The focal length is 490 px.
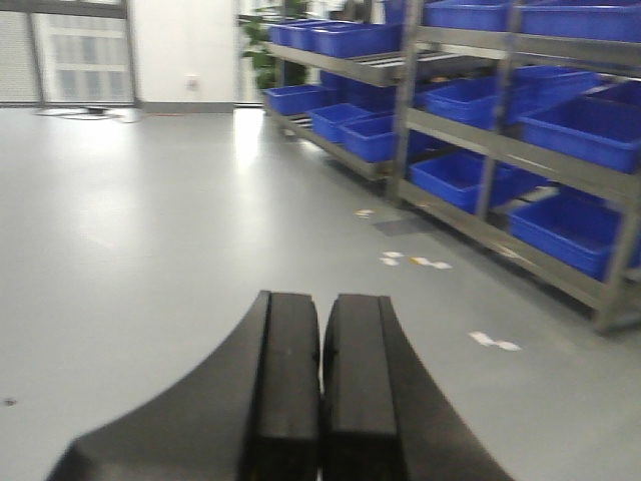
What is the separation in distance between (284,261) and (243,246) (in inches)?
9.28

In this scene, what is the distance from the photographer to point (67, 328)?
1.675 meters

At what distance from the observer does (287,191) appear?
291.2 centimetres

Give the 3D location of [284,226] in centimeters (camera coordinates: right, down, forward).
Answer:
(-11.8, 4.2, 242.8)

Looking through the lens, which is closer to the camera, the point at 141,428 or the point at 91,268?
the point at 141,428

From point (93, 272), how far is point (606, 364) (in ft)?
6.016

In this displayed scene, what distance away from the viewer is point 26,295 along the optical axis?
1867 mm

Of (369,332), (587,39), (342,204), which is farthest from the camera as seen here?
(342,204)

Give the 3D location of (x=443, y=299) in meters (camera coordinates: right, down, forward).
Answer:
(0.488, 0.294, 1.803)

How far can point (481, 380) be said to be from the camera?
142.7cm

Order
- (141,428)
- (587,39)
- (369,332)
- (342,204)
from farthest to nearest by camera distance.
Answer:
(342,204) → (587,39) → (369,332) → (141,428)

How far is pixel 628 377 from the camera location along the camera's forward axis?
1431 millimetres

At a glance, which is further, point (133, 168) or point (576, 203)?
point (133, 168)

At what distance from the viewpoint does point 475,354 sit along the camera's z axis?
5.064ft

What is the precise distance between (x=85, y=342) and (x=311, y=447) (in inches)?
68.12

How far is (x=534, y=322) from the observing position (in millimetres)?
1673

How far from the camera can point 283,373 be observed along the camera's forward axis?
91mm

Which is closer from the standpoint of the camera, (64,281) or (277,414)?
(277,414)

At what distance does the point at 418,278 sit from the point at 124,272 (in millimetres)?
1174

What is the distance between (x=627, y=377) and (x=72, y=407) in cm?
157.1

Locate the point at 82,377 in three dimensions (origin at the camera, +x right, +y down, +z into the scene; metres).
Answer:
(-0.669, 0.470, 1.473)

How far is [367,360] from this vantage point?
0.304ft

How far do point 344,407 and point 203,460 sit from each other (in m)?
0.025
